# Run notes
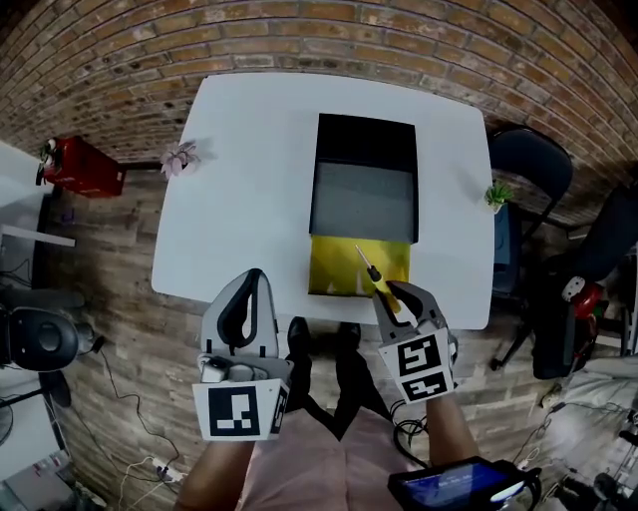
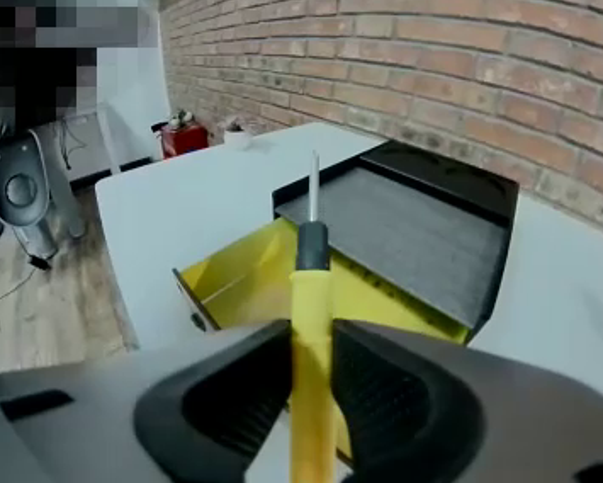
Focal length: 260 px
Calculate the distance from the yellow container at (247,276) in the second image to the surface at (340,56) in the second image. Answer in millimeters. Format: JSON {"result_mm": 607}
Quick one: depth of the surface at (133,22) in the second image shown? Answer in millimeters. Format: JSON {"result_mm": 1272}
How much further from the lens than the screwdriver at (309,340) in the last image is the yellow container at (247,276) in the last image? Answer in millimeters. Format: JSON {"result_mm": 141}
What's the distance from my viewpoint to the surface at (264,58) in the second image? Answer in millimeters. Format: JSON {"result_mm": 755}
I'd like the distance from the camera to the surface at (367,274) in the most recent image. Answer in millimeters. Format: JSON {"result_mm": 246}
